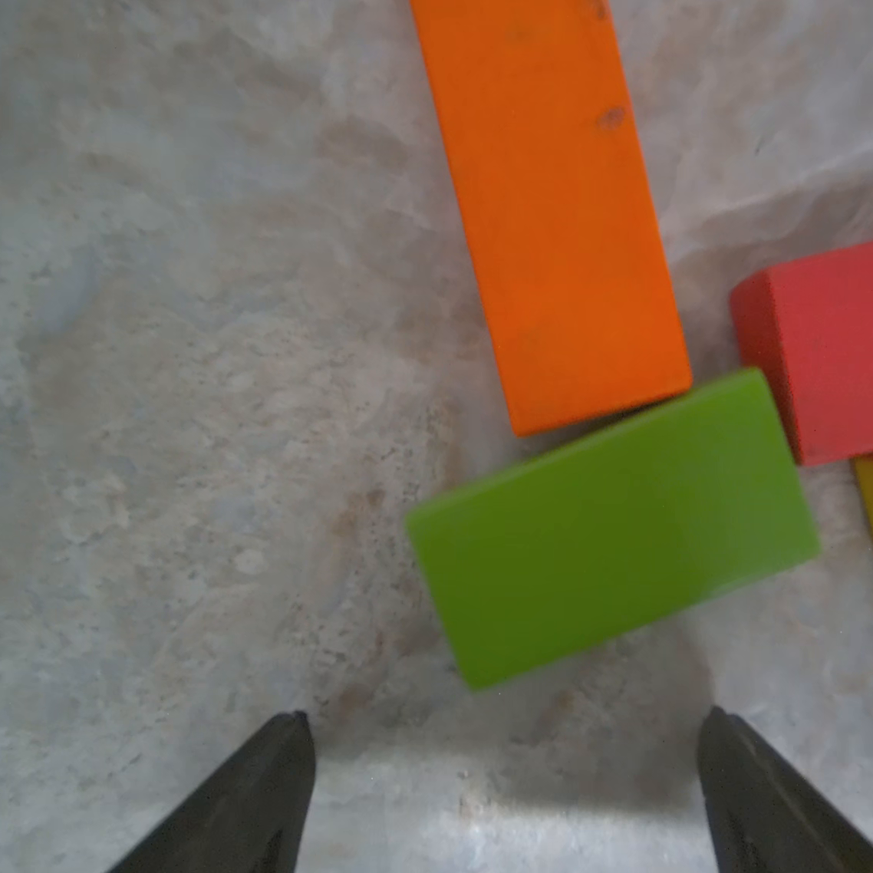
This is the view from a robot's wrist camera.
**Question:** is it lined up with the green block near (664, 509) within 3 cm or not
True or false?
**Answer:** False.

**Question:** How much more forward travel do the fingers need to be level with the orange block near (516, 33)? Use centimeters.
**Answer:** To be level with the orange block near (516, 33), the gripper must still advance 3.1 cm.

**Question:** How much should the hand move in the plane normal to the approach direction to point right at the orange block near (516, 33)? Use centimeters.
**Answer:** To line the gripper up with the orange block near (516, 33) in its own frame, it should move 0.1 cm to the right and 10.4 cm up.

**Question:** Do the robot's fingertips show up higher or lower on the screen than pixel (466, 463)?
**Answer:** In the camera image, the robot's fingertips appear lower than pixel (466, 463).

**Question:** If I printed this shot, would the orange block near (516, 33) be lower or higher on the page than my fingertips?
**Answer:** The orange block near (516, 33) is higher in the shot.

